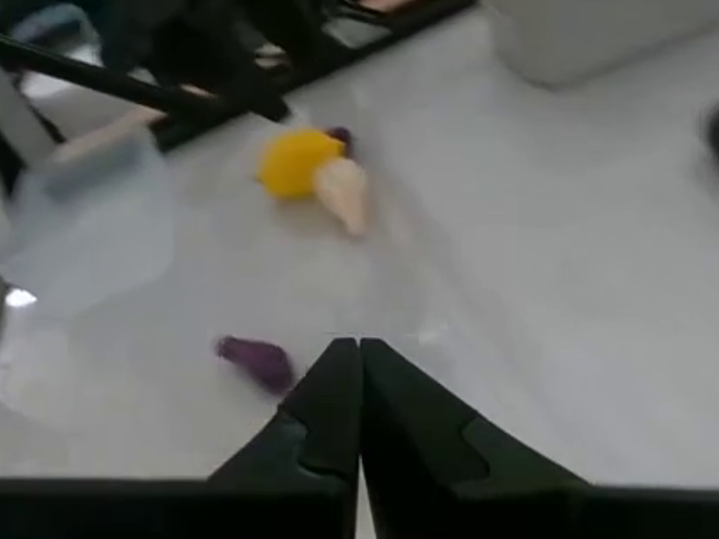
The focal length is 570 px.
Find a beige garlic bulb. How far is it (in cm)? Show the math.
Location: (338, 175)
Endpoints: (340, 158), (340, 220)
Apparent size = 220 − 158 = 62 px
Actual size ≈ 4.6 cm
Distance = focal length × actual size ÷ apparent size = 570 × 4.6 ÷ 62 = 42.3 cm
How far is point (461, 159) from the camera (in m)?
0.426
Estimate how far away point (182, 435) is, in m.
0.324
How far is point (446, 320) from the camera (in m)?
0.319
